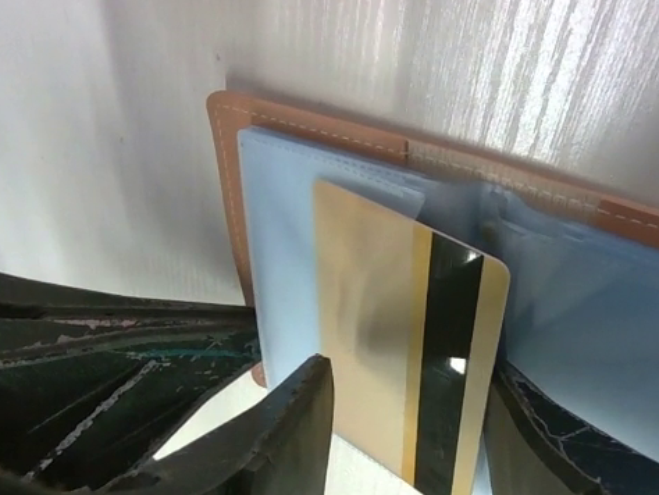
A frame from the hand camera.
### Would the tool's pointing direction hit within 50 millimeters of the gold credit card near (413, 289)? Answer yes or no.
yes

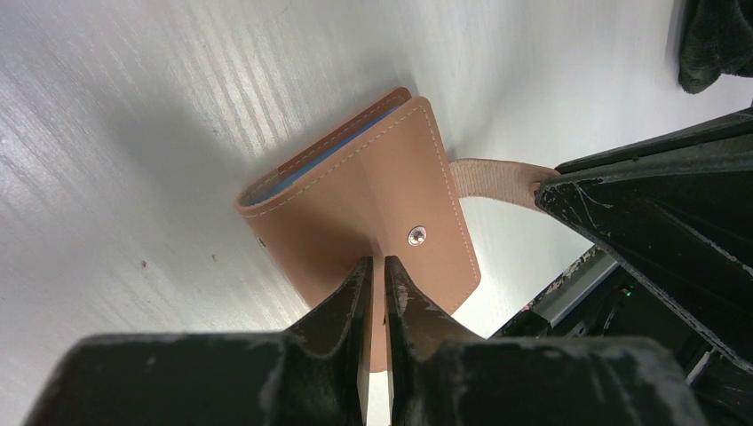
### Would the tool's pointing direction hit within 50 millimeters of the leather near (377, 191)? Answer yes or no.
yes

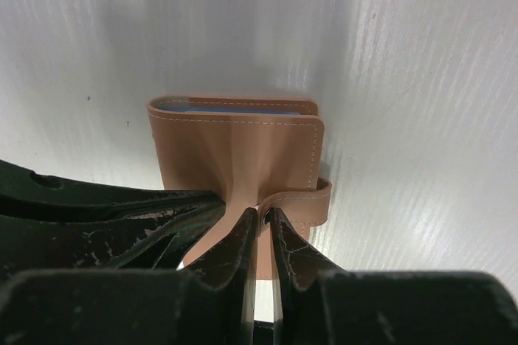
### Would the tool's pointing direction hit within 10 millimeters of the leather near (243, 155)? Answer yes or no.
no

